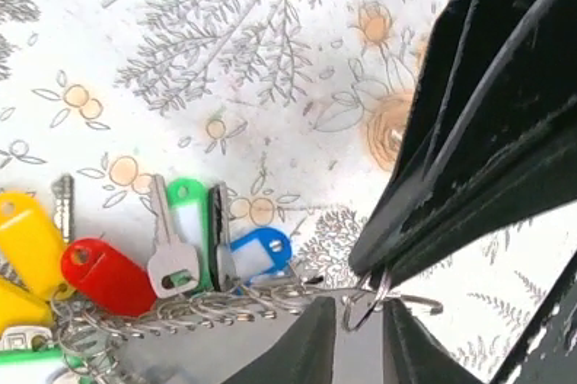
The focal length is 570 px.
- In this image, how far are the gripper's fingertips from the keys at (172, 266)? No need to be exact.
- 12 centimeters
